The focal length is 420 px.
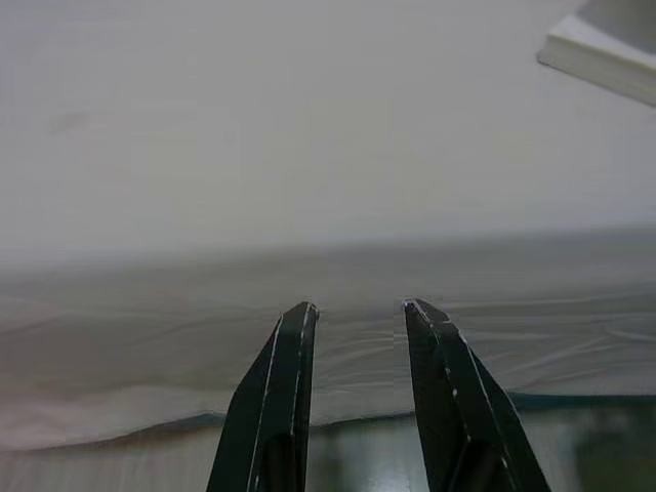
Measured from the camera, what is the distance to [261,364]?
0.081 m

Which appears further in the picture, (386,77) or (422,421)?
(386,77)

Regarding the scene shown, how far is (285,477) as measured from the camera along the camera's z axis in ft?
0.224

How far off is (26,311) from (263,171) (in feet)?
0.539

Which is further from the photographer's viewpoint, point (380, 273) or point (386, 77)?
point (386, 77)

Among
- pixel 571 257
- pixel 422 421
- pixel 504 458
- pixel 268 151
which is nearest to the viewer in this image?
pixel 504 458

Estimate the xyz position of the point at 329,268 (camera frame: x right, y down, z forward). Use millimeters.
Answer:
(-1, 11, 220)

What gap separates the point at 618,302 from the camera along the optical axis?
0.223m

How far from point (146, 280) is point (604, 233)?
9.34 inches

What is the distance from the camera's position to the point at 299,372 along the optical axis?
78mm

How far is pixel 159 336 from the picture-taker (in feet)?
0.868

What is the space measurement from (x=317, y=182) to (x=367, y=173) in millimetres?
28

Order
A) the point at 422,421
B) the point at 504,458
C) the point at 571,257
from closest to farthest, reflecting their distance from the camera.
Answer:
the point at 504,458 < the point at 422,421 < the point at 571,257

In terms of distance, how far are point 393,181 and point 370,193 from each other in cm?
1.4

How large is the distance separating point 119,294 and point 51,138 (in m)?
0.116

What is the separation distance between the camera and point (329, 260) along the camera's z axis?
21.8 centimetres

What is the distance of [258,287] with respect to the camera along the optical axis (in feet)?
0.755

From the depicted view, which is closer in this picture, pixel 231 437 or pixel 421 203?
pixel 231 437

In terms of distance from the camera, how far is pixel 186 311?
24.5 centimetres

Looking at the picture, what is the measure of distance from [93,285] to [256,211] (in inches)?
3.98

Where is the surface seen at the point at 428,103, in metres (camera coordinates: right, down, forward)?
(0.059, -0.087, 0.253)

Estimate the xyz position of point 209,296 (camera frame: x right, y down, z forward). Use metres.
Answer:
(-0.068, 0.028, 0.236)

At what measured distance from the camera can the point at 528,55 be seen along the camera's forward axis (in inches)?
10.49
